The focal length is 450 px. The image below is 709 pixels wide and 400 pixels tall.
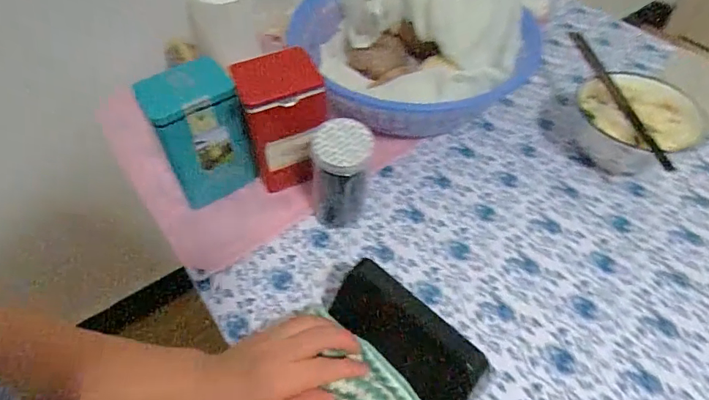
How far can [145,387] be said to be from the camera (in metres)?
0.346

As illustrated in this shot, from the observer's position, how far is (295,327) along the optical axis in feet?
1.248

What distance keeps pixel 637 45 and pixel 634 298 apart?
0.471 m

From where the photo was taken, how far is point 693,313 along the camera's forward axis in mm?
444

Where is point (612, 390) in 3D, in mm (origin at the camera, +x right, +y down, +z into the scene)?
(225, 164, 403)

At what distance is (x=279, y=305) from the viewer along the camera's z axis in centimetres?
45.1

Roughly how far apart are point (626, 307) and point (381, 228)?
25.3cm

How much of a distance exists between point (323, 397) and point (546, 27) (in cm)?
65.7

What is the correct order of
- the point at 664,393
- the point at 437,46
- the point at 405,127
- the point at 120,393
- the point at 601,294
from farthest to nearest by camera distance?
1. the point at 437,46
2. the point at 405,127
3. the point at 601,294
4. the point at 664,393
5. the point at 120,393

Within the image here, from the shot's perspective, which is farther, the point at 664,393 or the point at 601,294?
the point at 601,294

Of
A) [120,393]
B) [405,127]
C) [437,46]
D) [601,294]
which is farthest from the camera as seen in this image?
[437,46]

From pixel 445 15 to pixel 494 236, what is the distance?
0.944 ft

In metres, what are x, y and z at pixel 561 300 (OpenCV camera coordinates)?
(0.205, 0.098, 0.451)

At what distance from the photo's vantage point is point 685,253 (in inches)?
19.04

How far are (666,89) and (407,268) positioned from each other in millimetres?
378

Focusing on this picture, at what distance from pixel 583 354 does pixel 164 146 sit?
44.7 centimetres

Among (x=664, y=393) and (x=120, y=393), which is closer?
(x=120, y=393)

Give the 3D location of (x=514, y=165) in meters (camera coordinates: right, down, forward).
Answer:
(0.200, -0.043, 0.556)

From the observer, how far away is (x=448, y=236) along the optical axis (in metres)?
0.495

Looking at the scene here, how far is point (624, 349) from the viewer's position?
0.424 metres

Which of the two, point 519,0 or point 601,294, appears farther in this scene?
point 519,0

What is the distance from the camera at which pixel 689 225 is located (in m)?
0.506

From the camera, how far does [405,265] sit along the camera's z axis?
473 mm
